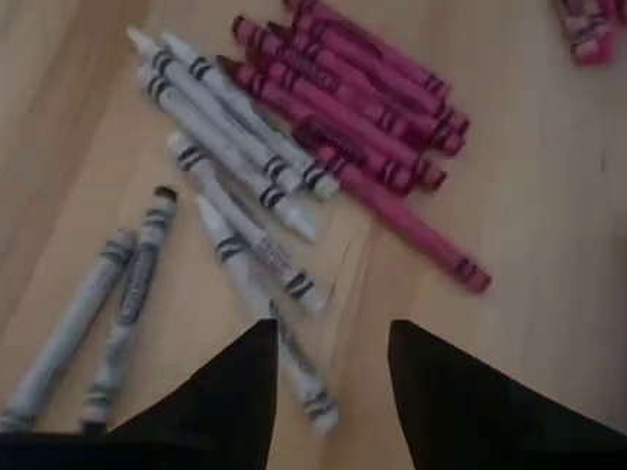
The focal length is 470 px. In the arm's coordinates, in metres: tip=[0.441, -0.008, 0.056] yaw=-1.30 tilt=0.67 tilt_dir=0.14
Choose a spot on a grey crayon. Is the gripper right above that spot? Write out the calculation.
Grey crayon: at (164, 93)
Going straight down, the gripper lands at: (310, 366)
Error right in the picture ≈ -0.054 m
Error up in the picture ≈ 0.099 m
Picture right, in the arm's axes = (cos(yaw), sin(yaw)) = (cos(-1.30), sin(-1.30)) = (0.267, -0.964)
Picture up, in the arm's axes = (-sin(yaw), cos(yaw)) = (0.964, 0.267)
Move = error right × picture right + error up × picture up = -0.054 × (0.267, -0.964) + 0.099 × (0.964, 0.267) = (0.081, 0.078) m
Target = tip + move = (0.441, -0.008) + (0.081, 0.078) = (0.522, 0.070) m
Length of the move = √(0.081² + 0.078²) = 0.112 m
Lined up (within 0.02 m)? 0.112 ≥ 0.02, so no
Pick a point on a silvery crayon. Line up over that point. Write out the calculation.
Silvery crayon: at (315, 401)
Going straight down, the gripper lands at: (310, 366)
Error right in the picture ≈ 0.002 m
Error up in the picture ≈ -0.011 m
Picture right, in the arm's axes = (cos(yaw), sin(yaw)) = (cos(-1.30), sin(-1.30)) = (0.267, -0.964)
Picture up, in the arm's axes = (-sin(yaw), cos(yaw)) = (0.964, 0.267)
Move = error right × picture right + error up × picture up = 0.002 × (0.267, -0.964) + (-0.011) × (0.964, 0.267) = (-0.010, -0.005) m
Target = tip + move = (0.441, -0.008) + (-0.010, -0.005) = (0.431, -0.013) m
Length of the move = √((-0.010)² + (-0.005)²) = 0.011 m
Already lined up (within 0.02 m)? 0.011 < 0.02, so yes
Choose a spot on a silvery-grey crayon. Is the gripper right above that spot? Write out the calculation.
Silvery-grey crayon: at (19, 415)
Going straight down, the gripper lands at: (310, 366)
Error right in the picture ≈ -0.091 m
Error up in the picture ≈ -0.016 m
Picture right, in the arm's axes = (cos(yaw), sin(yaw)) = (cos(-1.30), sin(-1.30)) = (0.267, -0.964)
Picture up, in the arm's axes = (-sin(yaw), cos(yaw)) = (0.964, 0.267)
Move = error right × picture right + error up × picture up = -0.091 × (0.267, -0.964) + (-0.016) × (0.964, 0.267) = (-0.040, 0.083) m
Target = tip + move = (0.441, -0.008) + (-0.040, 0.083) = (0.401, 0.075) m
Length of the move = √((-0.040)² + 0.083²) = 0.092 m
Lined up (within 0.02 m)? 0.092 ≥ 0.02, so no
